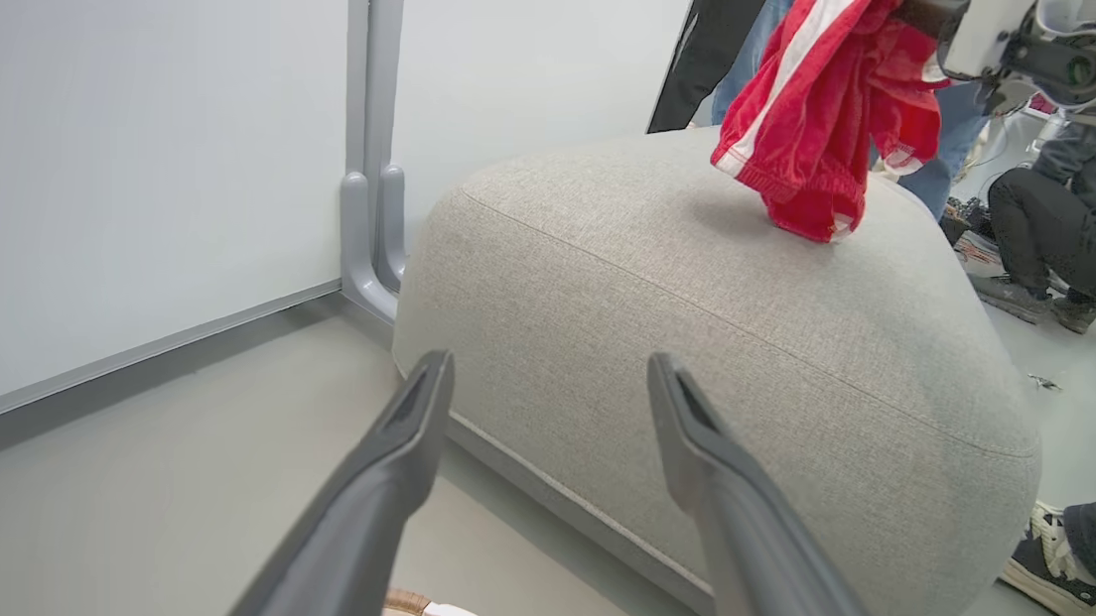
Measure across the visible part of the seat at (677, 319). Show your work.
True size ≈ 50.7 cm
Edge pixels: (467, 179), (1014, 544)
Size in the image = √((1014 - 467)² + (544 - 179)²) = 658 px
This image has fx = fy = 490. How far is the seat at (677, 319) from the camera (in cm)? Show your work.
Distance from the camera = focal length × true size / size in the image = 490 × 50.7 / 658 = 37.8 cm
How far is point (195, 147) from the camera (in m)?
0.469
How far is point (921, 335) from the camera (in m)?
0.356
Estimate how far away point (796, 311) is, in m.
0.355
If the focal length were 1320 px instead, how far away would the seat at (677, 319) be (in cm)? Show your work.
Distance from the camera = focal length × true size / size in the image = 1320 × 50.7 / 658 = 101.7 cm
